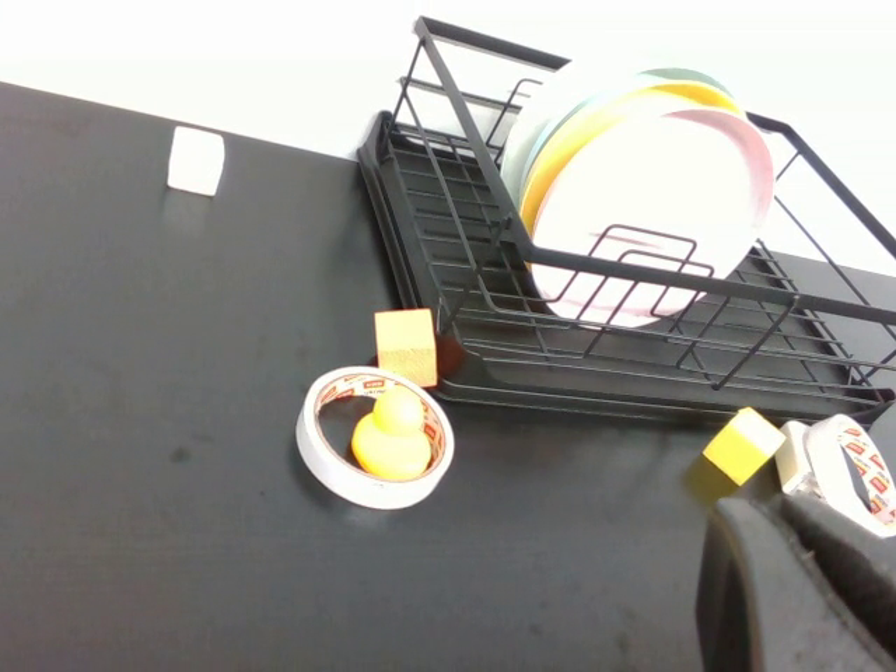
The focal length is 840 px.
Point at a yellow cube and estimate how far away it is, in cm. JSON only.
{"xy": [748, 441], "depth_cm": 61.7}
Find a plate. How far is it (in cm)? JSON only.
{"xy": [667, 192], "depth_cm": 67.0}
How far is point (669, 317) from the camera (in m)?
0.72
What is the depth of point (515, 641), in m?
0.44
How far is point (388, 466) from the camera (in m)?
0.48
